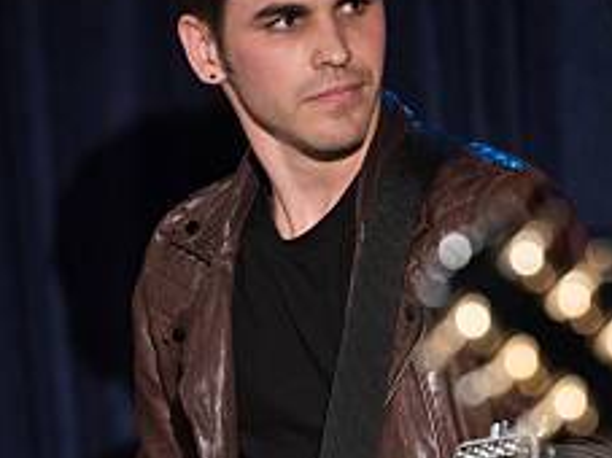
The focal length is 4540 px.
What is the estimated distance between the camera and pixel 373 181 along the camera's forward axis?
6.69 m

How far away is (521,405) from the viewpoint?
650 cm

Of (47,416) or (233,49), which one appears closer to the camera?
(233,49)

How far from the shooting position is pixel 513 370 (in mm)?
6616

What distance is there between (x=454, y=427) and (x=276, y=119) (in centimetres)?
63

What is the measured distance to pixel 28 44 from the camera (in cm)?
985

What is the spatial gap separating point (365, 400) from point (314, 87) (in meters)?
0.50

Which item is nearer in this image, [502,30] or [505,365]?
[505,365]

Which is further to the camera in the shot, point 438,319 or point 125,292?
point 125,292

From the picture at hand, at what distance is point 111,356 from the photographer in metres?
9.81

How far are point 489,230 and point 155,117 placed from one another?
318cm

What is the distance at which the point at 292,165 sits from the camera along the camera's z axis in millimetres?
6894

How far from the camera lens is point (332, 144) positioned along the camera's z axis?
22.0 feet

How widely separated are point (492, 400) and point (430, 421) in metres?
0.09

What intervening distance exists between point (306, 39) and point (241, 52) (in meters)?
0.17

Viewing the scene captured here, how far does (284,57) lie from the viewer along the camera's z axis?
6730 millimetres

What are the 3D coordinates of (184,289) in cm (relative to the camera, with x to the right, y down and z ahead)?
(-19, 9, 705)

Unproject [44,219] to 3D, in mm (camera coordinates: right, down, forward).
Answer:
(-566, -20, 9854)

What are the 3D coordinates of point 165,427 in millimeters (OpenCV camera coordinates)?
(-222, 313, 7176)

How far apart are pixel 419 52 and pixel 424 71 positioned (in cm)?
4

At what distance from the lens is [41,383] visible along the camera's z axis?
9853 mm
